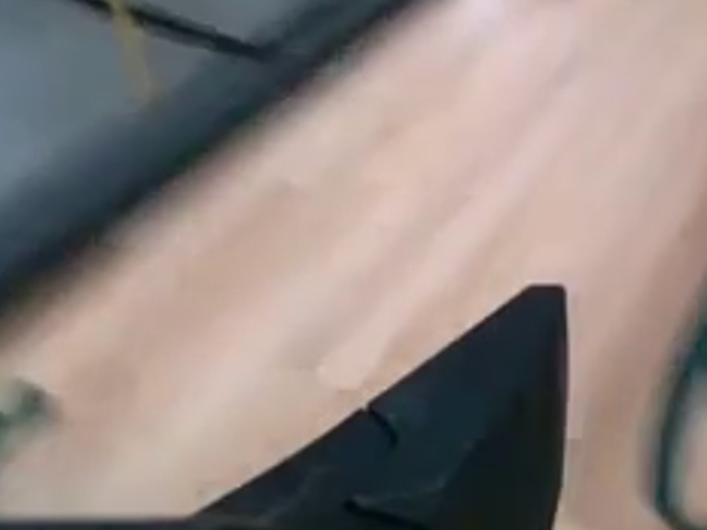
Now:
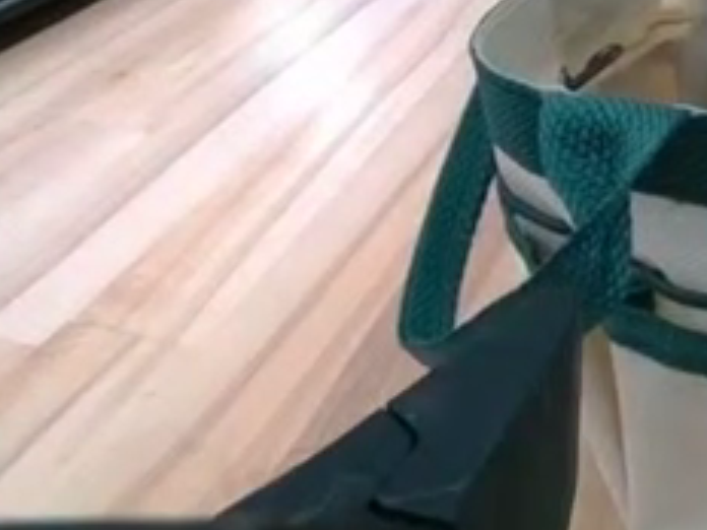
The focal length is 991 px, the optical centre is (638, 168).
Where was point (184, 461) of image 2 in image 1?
hidden
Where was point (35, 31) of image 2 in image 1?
[319, 82]
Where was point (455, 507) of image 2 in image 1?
on the gripper
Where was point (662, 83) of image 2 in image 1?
out of view
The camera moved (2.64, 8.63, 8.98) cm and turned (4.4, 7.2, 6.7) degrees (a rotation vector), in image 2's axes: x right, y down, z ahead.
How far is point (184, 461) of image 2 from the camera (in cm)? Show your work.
In image 1: hidden, so can't triangulate
Estimated depth ≈ 26.2 cm
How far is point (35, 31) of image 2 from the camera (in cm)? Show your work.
In image 1: (319, 82)
Lens distortion: too large to triangulate
Estimated depth ≈ 47.8 cm
